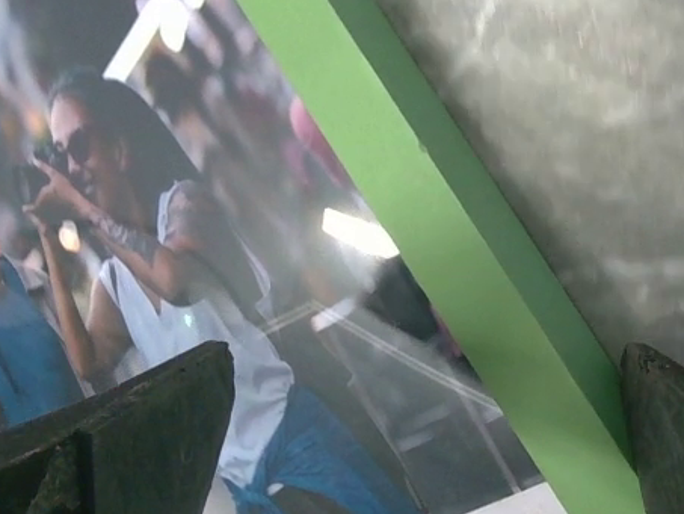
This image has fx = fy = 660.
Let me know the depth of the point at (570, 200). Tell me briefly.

Measured from the camera, the point at (570, 200) is 14.3 centimeters away.

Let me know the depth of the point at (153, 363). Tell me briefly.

Measured from the camera, the point at (153, 363) is 24.1 centimeters away.

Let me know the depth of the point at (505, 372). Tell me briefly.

Measured from the camera, the point at (505, 372) is 14.8 centimeters away.

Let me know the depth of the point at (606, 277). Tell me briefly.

Measured from the camera, the point at (606, 277) is 14.2 centimeters away.

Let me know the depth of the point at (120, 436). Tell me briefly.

Measured from the camera, the point at (120, 436) is 10.4 centimeters away.

